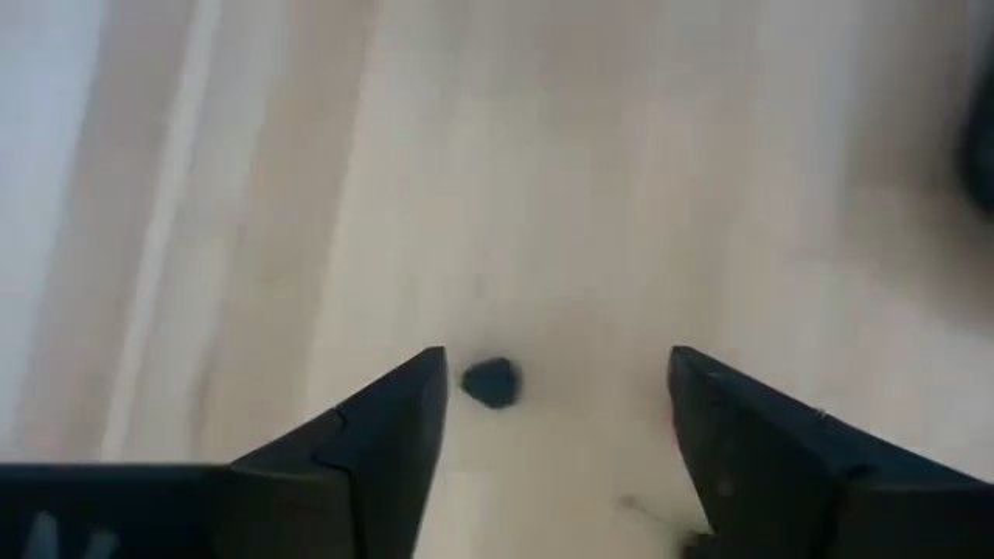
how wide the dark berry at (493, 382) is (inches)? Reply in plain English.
1.1 inches, roughly.
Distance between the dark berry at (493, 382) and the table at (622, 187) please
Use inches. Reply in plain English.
Estimated: 4.4 inches.
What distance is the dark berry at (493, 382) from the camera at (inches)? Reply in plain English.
Approximately 9.1 inches.
